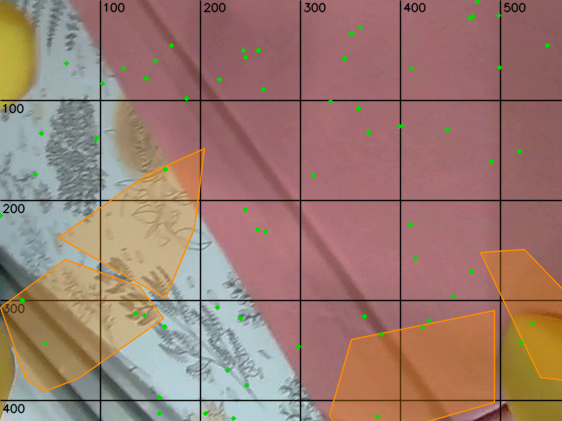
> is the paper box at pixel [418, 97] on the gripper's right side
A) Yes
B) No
A
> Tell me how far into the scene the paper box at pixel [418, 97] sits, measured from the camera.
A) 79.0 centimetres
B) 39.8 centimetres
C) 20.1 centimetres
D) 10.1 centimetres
D
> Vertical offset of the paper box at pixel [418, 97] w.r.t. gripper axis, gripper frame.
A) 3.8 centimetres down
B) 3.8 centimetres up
B
